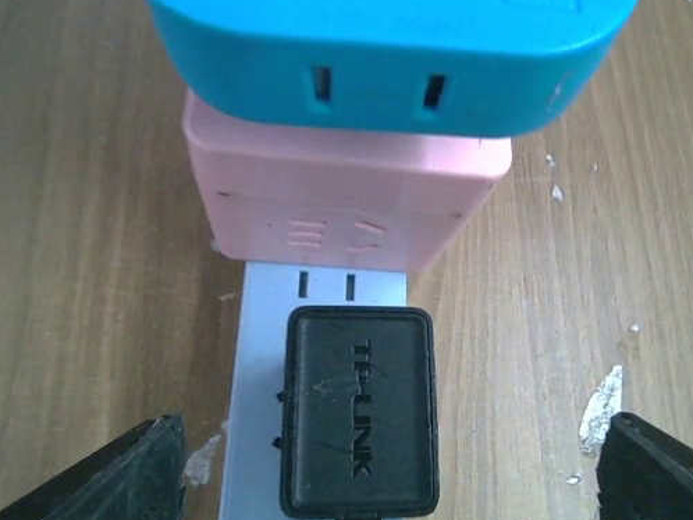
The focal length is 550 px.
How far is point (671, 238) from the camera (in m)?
0.202
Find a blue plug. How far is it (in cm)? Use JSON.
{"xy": [388, 0], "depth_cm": 5.8}
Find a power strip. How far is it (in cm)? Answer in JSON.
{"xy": [260, 334], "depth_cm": 14.0}
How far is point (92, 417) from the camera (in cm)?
15.2
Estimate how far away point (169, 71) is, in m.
0.192
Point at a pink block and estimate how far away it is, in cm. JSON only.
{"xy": [347, 202], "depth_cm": 10.8}
